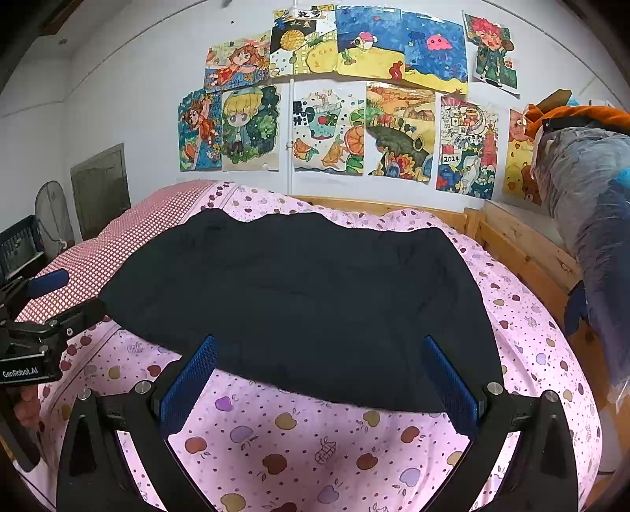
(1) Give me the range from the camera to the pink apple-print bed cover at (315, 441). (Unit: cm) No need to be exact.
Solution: roughly 17 cm
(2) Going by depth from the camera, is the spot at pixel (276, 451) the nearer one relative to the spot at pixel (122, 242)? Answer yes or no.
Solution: yes
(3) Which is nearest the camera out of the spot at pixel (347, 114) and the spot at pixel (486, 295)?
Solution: the spot at pixel (486, 295)
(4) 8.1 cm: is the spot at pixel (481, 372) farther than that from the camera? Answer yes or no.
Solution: yes
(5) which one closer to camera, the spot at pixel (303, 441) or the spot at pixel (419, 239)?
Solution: the spot at pixel (303, 441)
